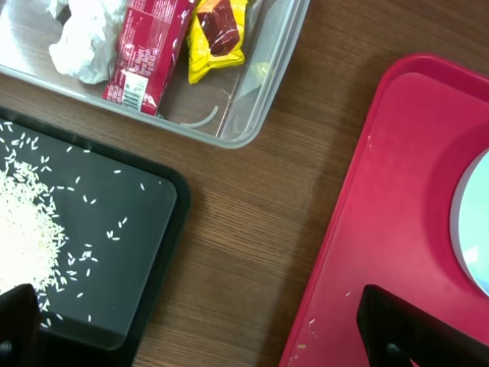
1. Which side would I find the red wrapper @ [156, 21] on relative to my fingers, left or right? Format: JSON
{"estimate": "left"}
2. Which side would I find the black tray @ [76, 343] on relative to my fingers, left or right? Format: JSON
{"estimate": "left"}
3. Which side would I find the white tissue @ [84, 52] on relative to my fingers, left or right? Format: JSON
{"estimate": "left"}
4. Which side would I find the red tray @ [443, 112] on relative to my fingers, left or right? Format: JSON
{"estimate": "right"}
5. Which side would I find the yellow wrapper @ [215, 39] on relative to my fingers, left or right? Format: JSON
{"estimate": "right"}
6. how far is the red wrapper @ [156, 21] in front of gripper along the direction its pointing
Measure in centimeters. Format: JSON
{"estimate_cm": 20.7}
